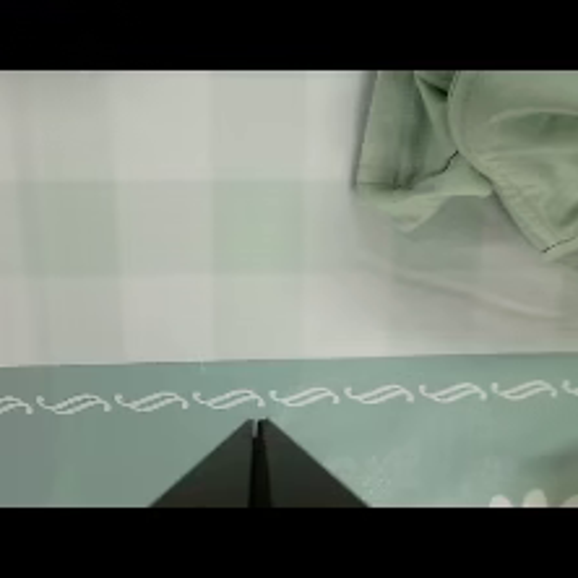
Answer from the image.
Would you say point column 498, row 436 sits under 100 mm away from the camera?
=> No
What distance separates point column 170, row 420 from the camera?
=> Around 281 mm
how far is point column 495, row 342 from point column 417, row 217 in real life
=> Around 74 mm
Please determine how far apart point column 212, row 160 and point column 287, row 290 are.
=> Around 67 mm
Is distance camera to point column 287, row 290 smaller than 100 mm?
=> No
